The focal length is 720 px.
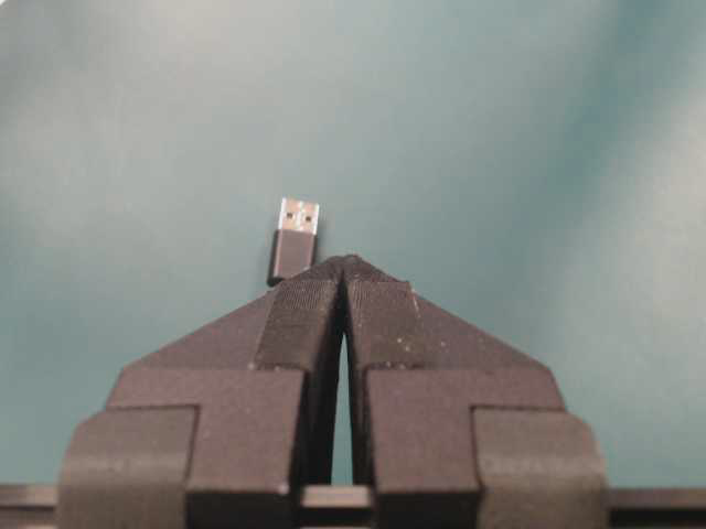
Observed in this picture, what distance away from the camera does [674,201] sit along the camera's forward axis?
248 mm

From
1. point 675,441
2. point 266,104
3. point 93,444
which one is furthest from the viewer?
point 266,104

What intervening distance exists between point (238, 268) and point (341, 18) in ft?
0.389

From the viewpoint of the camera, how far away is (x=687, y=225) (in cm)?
24.3

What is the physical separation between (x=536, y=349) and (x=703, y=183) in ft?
0.339

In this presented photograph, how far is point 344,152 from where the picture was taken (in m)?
0.235

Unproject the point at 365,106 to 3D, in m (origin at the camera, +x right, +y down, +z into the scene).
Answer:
(0.006, -0.058, 0.247)

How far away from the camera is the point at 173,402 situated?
0.251 feet

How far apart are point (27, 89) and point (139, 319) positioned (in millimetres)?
90

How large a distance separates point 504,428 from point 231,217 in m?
0.151

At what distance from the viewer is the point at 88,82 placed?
0.230 metres

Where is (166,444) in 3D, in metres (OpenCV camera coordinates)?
(-0.018, 0.017, 0.070)

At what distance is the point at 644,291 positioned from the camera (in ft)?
0.736

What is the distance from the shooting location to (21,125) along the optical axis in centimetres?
21.6

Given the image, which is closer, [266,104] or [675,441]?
[675,441]

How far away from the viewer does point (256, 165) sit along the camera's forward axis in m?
0.225

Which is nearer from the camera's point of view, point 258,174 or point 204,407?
point 204,407

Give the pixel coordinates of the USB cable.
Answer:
[295,238]
